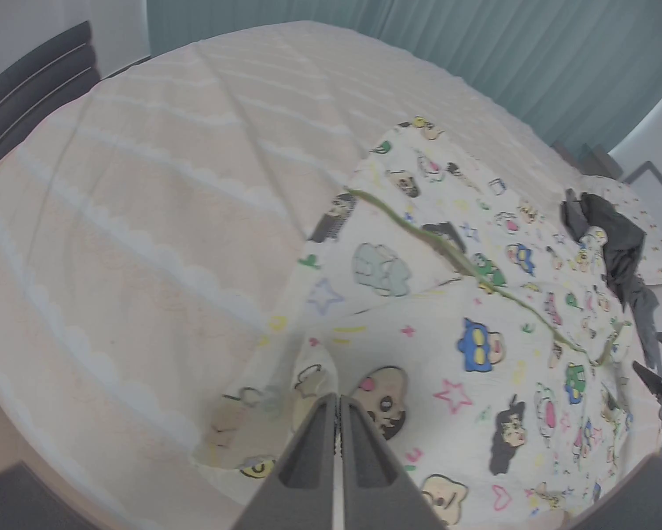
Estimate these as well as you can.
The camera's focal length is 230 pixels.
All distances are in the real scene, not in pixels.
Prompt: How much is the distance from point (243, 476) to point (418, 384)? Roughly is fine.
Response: roughly 109 mm

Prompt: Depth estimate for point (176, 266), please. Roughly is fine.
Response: roughly 129 mm

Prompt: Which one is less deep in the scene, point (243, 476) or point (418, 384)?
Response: point (243, 476)

